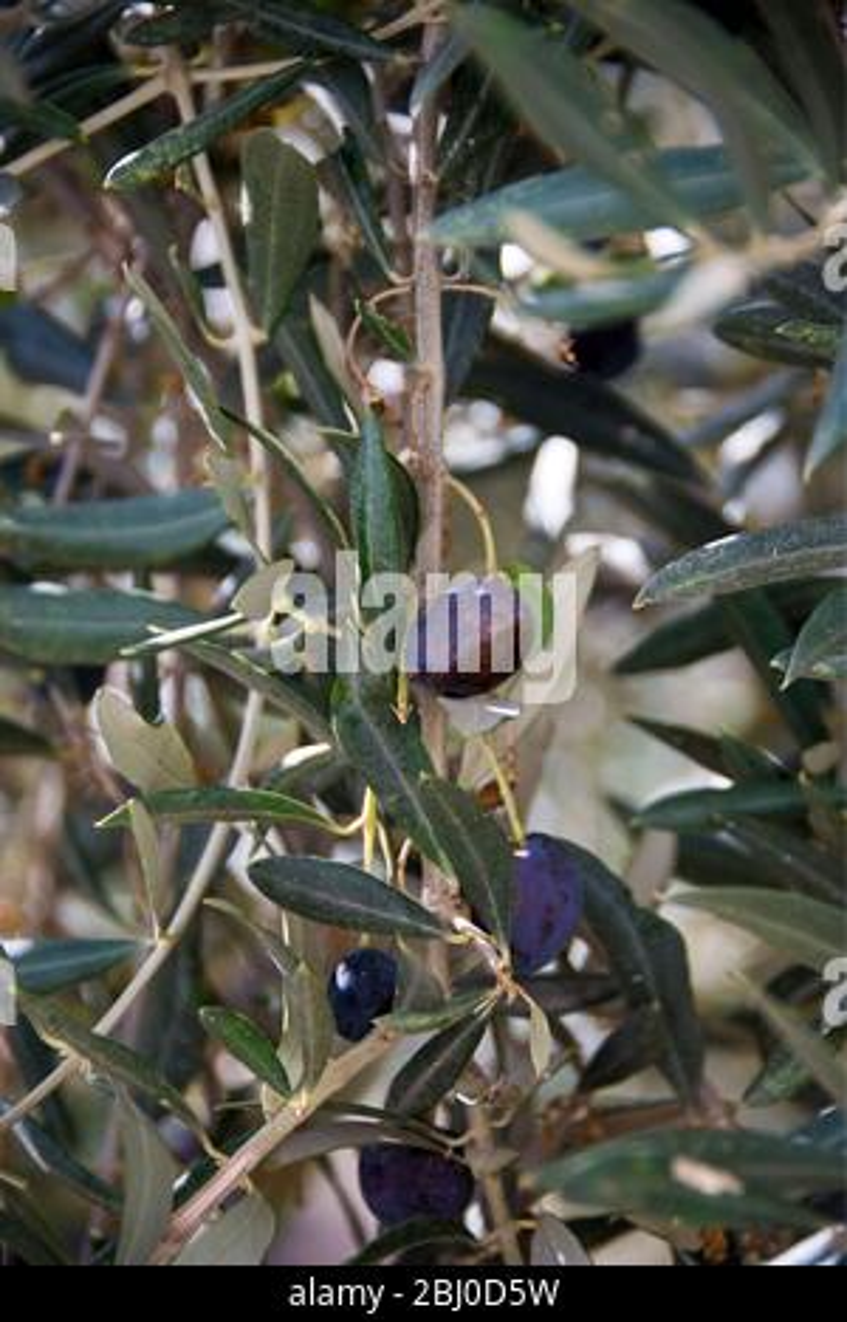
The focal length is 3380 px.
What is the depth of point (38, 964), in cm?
58.2
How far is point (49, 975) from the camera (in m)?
0.581
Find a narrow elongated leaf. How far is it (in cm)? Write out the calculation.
Pixel: (602, 199)
Edge pixels: (436, 227), (797, 168)
Size in pixels = sqrt((797 - 436)^2 + (227 - 168)^2) = 366 px
Real size ≈ 5.0 cm
Depth = focal length * real size / size in pixels = 3380 * 5.0 / 366 = 46.2 cm
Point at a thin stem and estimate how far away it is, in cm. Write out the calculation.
Pixel: (427, 422)
Edge pixels: (427, 32), (444, 973)
Size in pixels = sqrt((444 - 427)^2 + (973 - 32)^2) = 941 px
Real size ≈ 15.0 cm
Depth = focal length * real size / size in pixels = 3380 * 15.0 / 941 = 53.9 cm
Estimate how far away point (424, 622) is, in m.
0.520
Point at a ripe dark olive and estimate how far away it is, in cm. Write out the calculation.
Pixel: (543, 905)
Edge pixels: (535, 973), (551, 837)
Size in pixels = sqrt((551 - 535)^2 + (973 - 837)^2) = 137 px
Real size ≈ 2.2 cm
Depth = focal length * real size / size in pixels = 3380 * 2.2 / 137 = 54.3 cm
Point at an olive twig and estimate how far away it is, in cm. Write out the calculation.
Pixel: (481, 523)
Edge pixels: (455, 478), (498, 572)
Size in pixels = sqrt((498 - 455)^2 + (572 - 478)^2) = 103 px
Real size ≈ 1.7 cm
Depth = focal length * real size / size in pixels = 3380 * 1.7 / 103 = 55.8 cm
